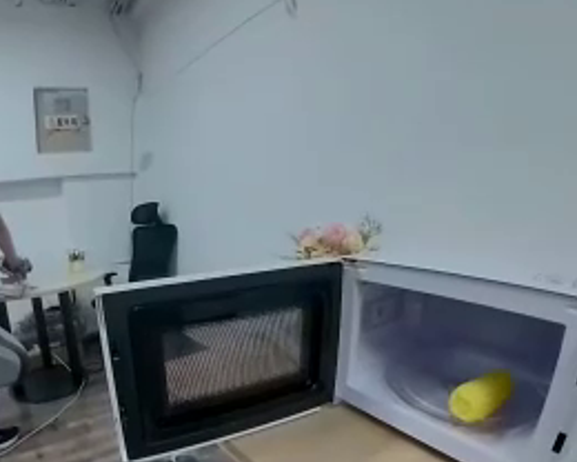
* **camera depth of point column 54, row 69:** 2.13m.
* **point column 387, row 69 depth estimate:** 1.26m.
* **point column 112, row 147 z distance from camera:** 2.51m.
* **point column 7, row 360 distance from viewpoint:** 0.14m.
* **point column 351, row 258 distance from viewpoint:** 0.51m.
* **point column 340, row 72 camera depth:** 1.39m.
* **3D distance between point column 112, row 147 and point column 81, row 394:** 1.96m.
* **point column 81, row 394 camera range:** 1.56m.
